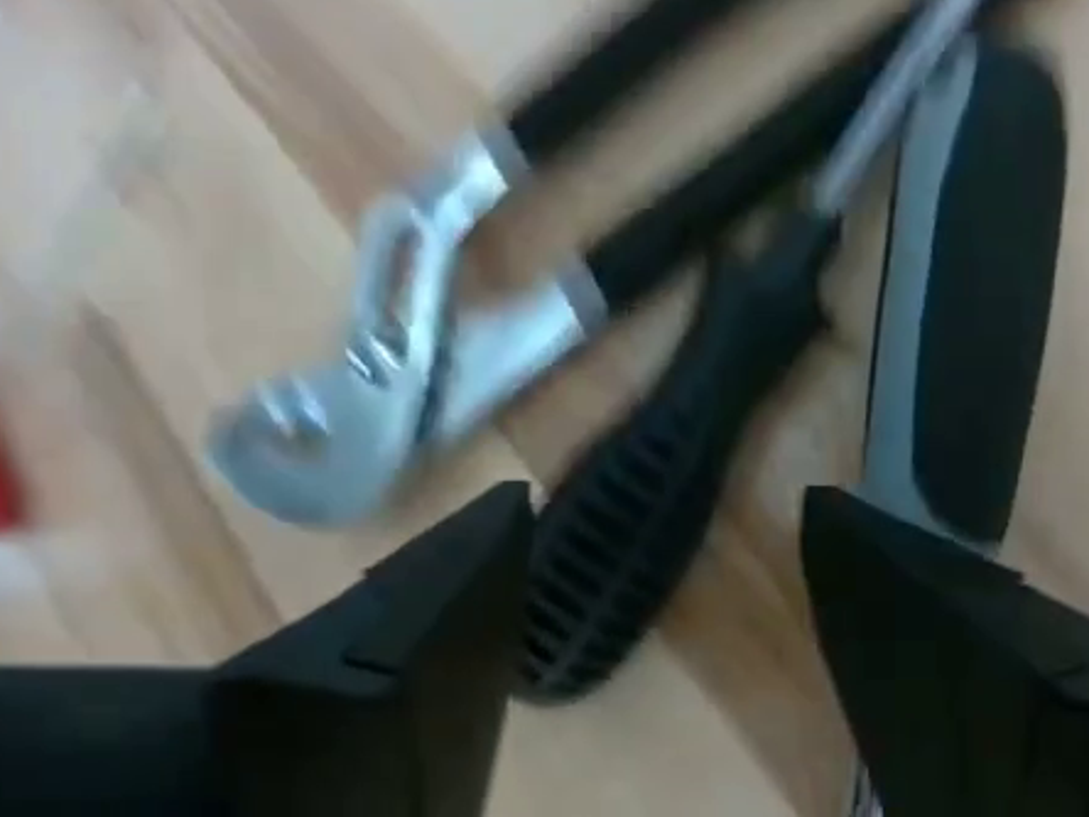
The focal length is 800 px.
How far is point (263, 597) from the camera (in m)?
0.183
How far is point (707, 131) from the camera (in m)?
0.151
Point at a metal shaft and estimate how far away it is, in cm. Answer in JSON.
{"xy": [943, 23], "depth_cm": 12.8}
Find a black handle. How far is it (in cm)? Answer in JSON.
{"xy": [626, 513], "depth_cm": 13.2}
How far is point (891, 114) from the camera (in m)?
0.130
